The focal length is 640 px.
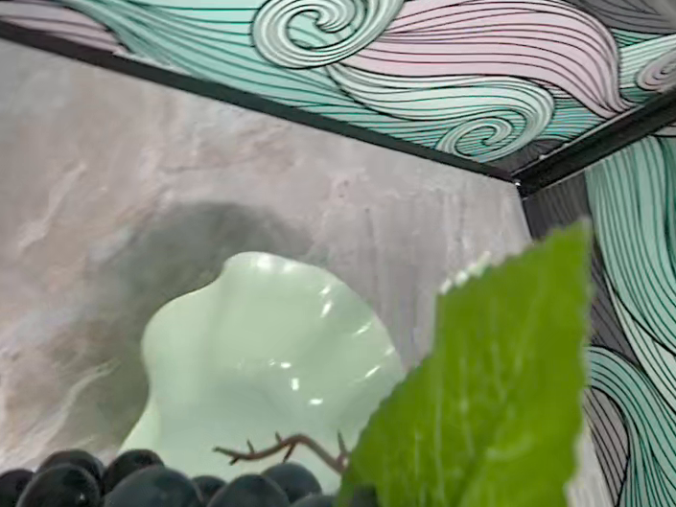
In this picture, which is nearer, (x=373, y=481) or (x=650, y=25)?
(x=373, y=481)

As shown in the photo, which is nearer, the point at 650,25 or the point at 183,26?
the point at 183,26

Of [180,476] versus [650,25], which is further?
[650,25]

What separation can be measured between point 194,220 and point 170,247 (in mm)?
30

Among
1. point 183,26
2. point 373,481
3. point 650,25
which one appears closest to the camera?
point 373,481

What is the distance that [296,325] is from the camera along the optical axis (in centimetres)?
47.5

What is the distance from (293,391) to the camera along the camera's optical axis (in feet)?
1.631

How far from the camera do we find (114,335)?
0.424 m

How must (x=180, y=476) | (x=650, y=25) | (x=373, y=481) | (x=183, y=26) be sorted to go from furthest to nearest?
(x=650, y=25), (x=183, y=26), (x=180, y=476), (x=373, y=481)

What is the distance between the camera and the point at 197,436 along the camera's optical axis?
17.31 inches

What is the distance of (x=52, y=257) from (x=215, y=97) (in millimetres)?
199

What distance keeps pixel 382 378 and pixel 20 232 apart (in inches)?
10.10

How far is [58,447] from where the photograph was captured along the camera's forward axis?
1.267 ft

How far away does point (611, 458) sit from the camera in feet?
2.760

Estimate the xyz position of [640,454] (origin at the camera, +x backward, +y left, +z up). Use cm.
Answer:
(-81.5, -38.1, -23.1)

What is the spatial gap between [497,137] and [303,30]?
1.195ft

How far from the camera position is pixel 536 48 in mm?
639

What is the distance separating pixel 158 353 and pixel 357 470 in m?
0.296

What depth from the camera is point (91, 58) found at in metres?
0.480

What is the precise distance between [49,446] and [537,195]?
2.369 ft

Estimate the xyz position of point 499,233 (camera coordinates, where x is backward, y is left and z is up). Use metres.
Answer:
(-0.795, -0.204, 0.025)

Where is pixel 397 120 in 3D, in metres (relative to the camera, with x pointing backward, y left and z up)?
(-0.715, -0.070, 0.142)

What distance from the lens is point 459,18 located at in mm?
565
